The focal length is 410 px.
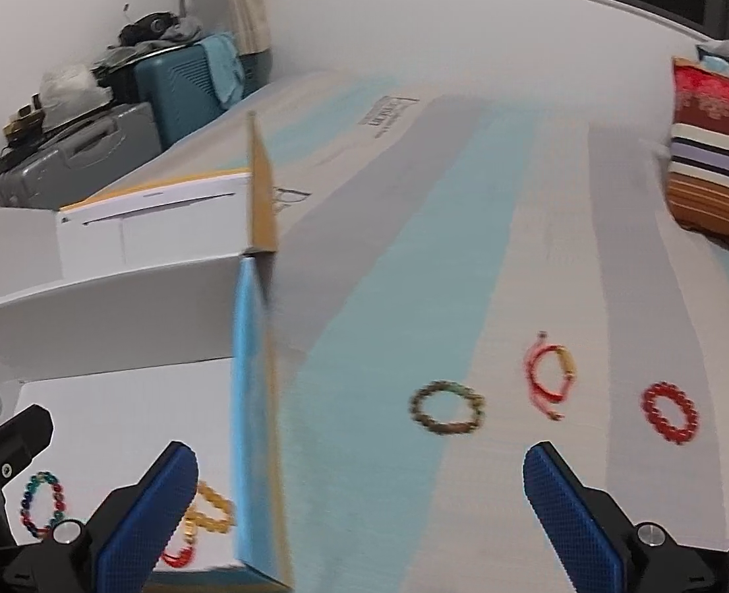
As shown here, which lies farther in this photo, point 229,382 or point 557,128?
point 557,128

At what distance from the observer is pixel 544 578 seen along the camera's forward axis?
21.9cm

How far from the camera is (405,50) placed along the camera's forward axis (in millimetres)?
1083

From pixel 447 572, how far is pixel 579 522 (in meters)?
0.214

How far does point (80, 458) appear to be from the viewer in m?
0.290

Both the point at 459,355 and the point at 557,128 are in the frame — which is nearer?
the point at 459,355

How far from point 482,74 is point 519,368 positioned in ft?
3.332

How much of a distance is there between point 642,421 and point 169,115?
122.9 centimetres

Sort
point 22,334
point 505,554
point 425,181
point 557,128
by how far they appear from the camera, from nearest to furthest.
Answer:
point 505,554
point 22,334
point 425,181
point 557,128

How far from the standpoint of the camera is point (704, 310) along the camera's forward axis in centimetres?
44.7

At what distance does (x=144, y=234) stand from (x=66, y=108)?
62.6 cm

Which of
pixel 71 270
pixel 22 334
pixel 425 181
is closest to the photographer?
pixel 22 334

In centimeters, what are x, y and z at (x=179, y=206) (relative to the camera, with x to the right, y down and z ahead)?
(-25.0, -12.7, 50.4)

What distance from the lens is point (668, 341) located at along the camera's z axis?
0.397 meters

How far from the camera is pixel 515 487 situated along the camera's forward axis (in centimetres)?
27.7

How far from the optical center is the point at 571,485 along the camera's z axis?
82 mm

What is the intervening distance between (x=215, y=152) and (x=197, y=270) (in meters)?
0.656

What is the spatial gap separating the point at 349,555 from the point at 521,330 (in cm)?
28.6

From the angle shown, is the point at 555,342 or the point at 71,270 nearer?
the point at 555,342

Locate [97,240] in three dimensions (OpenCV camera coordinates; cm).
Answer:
(-38.3, -9.0, 48.9)

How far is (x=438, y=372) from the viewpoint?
36.8 cm

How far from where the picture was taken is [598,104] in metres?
0.942

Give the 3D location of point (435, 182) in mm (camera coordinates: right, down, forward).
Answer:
(126, -206, 701)
